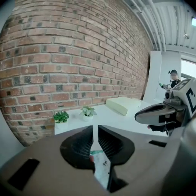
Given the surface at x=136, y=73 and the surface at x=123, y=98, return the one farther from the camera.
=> the surface at x=136, y=73
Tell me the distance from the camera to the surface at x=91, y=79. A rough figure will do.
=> Looks like 425 millimetres.
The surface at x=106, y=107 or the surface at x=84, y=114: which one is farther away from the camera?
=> The surface at x=106, y=107 is more distant.
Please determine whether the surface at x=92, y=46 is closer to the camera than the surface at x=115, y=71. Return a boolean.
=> true
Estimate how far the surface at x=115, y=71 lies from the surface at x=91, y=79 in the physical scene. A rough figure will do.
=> About 282 millimetres apart.
